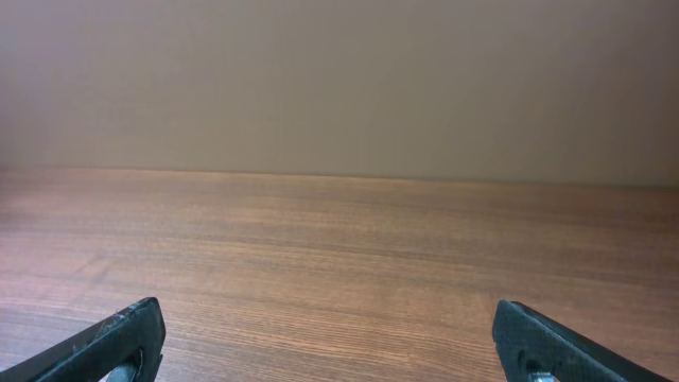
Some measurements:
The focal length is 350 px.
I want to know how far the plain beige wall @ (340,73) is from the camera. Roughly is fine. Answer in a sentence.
The camera sees the plain beige wall @ (340,73) at a depth of 22 inches.

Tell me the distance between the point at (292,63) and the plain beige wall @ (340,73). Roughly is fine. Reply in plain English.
Straight-line distance, the point at (292,63) to the plain beige wall @ (340,73): 3 inches.

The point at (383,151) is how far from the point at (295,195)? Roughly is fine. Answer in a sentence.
The point at (383,151) lies at a distance from the point at (295,195) of about 7 inches.

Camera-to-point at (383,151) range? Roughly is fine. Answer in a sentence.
The point at (383,151) lies at roughly 23 inches from the camera.

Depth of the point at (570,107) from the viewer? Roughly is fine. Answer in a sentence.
The distance from the camera to the point at (570,107) is 20 inches.

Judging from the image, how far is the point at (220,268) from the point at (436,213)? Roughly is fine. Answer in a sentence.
The distance separating the point at (220,268) and the point at (436,213) is roughly 12 inches.

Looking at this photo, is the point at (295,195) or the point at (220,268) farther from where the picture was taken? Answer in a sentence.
When the point at (295,195) and the point at (220,268) are compared by camera distance, the farther is the point at (295,195).

